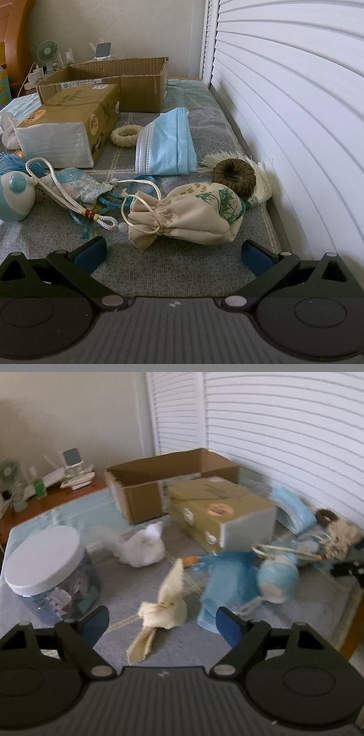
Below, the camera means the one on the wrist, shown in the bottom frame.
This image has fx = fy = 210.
| pixel <227, 488> or the knotted cream cloth at <164, 610> in front | the knotted cream cloth at <164, 610> |
| distant one of the blue mask at <224, 587>, the open cardboard box at <165, 484> | the open cardboard box |
| the white-lidded jar at <50, 568> range from camera | 0.166 meters |
| the tissue pack at <222, 515> vs the blue-white round toy at <277, 579> farther | the tissue pack |
| pixel <153, 490> z distance from camera | 0.310 meters |
